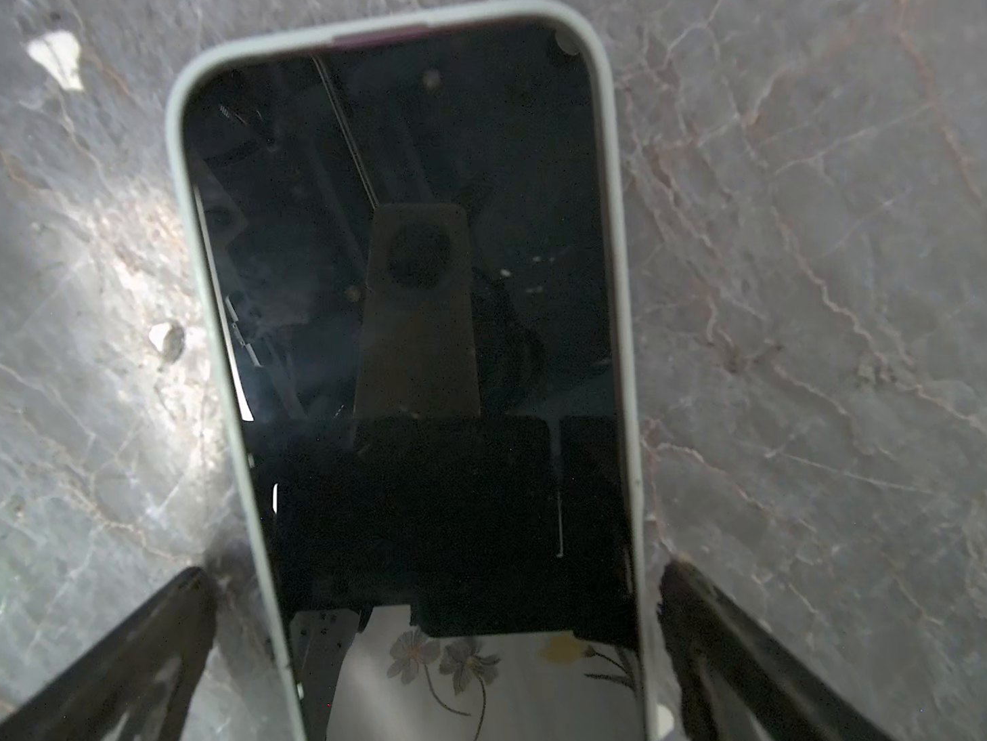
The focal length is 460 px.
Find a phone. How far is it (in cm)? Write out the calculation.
Location: (397, 161)
Endpoints: (224, 408), (633, 371)
Size in pixels = √((633 - 224)² + (408 - 371)²) = 411 px
Actual size ≈ 8.3 cm
Depth = focal length · actual size / size in pixels = 460 · 8.3 / 411 = 9.3 cm
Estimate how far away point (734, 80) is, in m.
0.089
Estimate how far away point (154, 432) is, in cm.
9.3
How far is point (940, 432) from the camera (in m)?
0.100
